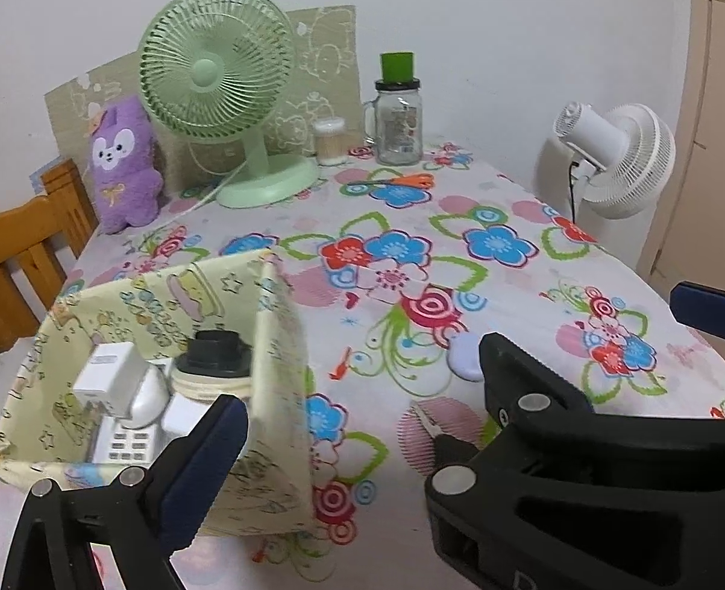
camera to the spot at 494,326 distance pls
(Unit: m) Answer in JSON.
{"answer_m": 0.294}
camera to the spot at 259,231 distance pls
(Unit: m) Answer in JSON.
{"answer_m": 0.459}
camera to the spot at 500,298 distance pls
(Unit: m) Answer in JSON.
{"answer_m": 0.319}
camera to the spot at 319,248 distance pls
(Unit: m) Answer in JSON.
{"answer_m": 0.413}
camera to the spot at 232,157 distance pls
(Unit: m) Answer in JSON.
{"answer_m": 0.626}
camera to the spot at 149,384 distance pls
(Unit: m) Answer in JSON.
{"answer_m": 0.220}
